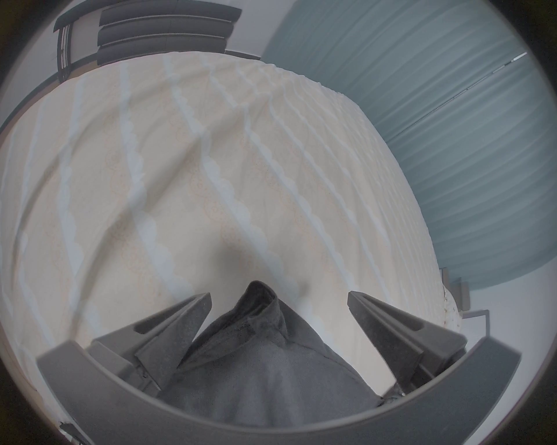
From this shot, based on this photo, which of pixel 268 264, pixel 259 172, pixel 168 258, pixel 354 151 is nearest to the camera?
pixel 168 258

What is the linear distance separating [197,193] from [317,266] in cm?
14.4

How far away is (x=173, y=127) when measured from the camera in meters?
0.123

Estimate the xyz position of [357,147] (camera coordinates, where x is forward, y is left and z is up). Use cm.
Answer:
(36.6, -22.4, 21.0)

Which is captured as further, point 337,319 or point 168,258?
point 337,319

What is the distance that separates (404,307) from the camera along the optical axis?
0.856 feet

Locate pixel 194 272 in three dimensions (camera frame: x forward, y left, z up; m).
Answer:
(0.104, 0.063, -0.038)

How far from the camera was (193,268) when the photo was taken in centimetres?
10.4

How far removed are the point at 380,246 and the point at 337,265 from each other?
143mm

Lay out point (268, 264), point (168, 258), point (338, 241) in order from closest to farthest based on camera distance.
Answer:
point (168, 258), point (268, 264), point (338, 241)

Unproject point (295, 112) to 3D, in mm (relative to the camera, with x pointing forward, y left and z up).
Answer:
(253, -35, 214)

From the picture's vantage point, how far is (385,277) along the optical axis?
23.8 cm

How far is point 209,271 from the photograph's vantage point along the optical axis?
0.109 m

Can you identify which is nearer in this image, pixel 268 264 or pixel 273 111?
pixel 268 264

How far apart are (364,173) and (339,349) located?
0.346 meters

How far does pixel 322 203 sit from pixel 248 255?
0.124 meters

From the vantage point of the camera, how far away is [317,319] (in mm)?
142

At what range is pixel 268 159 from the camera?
0.177 m

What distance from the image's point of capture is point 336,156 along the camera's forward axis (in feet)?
0.883

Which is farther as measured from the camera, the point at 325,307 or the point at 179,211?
the point at 325,307

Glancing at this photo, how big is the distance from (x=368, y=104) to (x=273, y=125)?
1.249m

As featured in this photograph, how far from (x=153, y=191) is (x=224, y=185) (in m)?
0.065

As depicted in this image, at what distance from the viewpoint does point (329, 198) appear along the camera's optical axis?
212 millimetres
